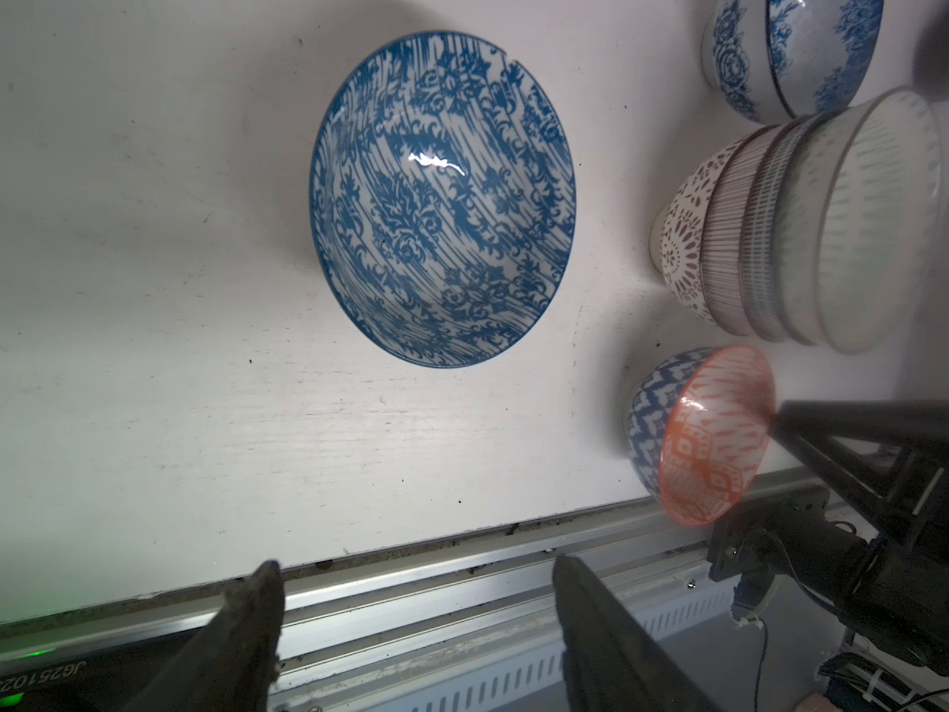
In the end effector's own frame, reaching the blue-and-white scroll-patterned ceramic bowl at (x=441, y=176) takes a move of 0.8 centimeters to the right, 7.1 centimeters up and 15.2 centimeters forward.
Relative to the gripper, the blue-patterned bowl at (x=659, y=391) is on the right.
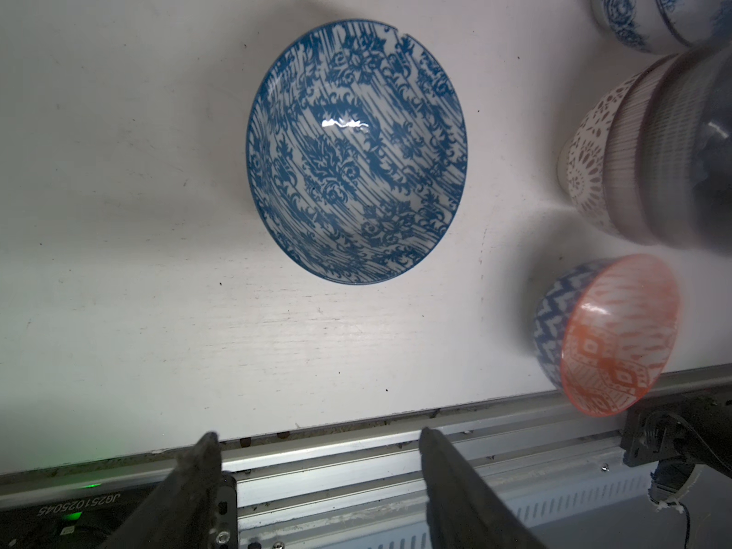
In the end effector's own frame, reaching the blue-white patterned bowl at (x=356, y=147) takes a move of 2.0 centimeters to the right, 6.5 centimeters up and 14.8 centimeters forward.
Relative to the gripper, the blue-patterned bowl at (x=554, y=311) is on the right.
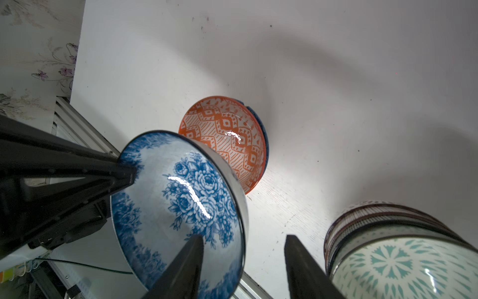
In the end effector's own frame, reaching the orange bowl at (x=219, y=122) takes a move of 2.5 centimeters to the left, 2.5 centimeters up and 12.5 centimeters forward.
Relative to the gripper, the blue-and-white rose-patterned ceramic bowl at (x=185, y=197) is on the left.
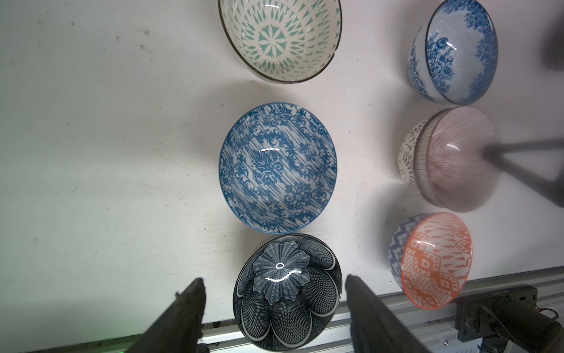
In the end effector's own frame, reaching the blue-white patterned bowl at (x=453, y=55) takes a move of 24.8 centimeters to the right, 10.2 centimeters up and 25.8 centimeters forward.
